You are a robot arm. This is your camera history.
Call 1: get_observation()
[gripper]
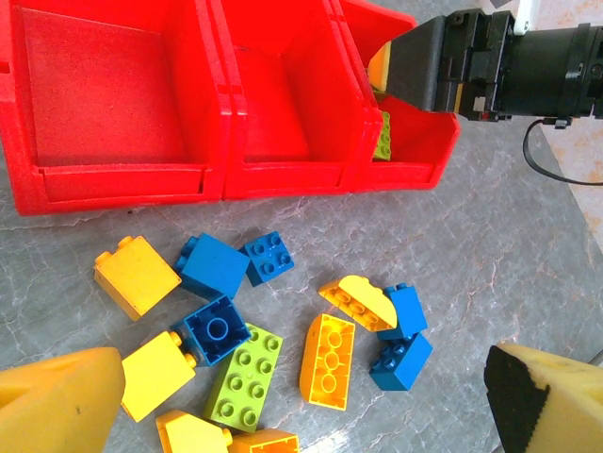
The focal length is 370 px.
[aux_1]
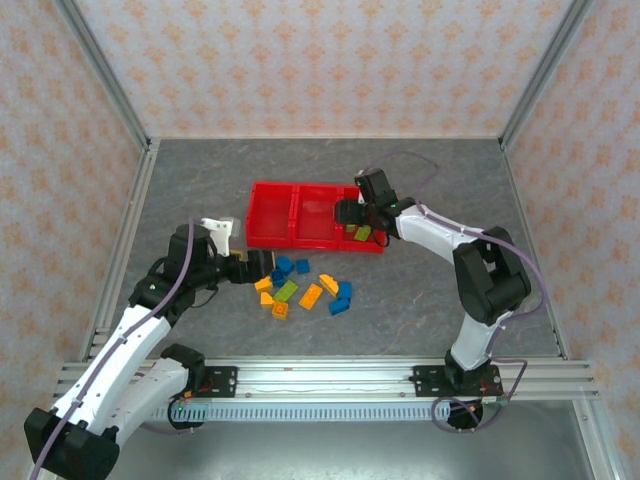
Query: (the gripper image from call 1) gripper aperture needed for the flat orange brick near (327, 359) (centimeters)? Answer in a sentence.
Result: It measures about 3.8 cm.
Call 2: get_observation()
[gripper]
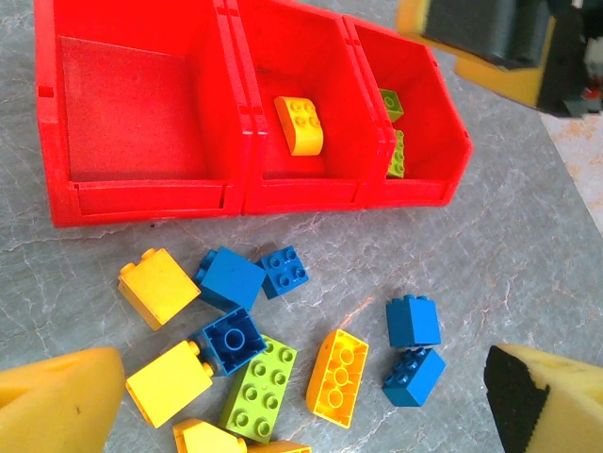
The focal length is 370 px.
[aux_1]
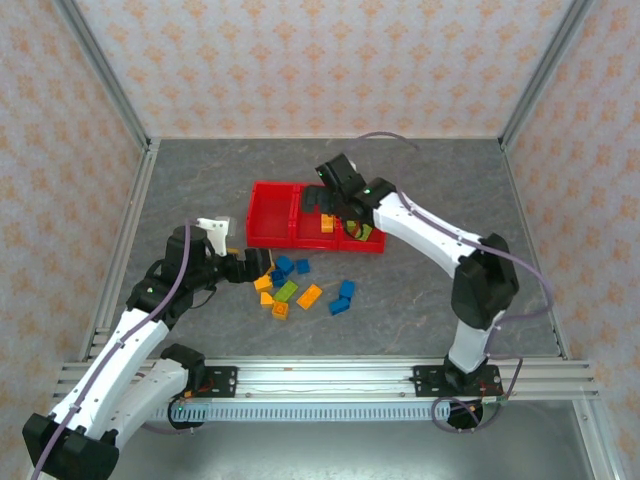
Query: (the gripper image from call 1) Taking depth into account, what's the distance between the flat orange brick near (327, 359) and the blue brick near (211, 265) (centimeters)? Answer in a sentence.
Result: The distance is about 11.6 cm.
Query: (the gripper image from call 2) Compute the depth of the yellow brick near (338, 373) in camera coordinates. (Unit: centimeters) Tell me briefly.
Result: Maybe 28.5 cm.
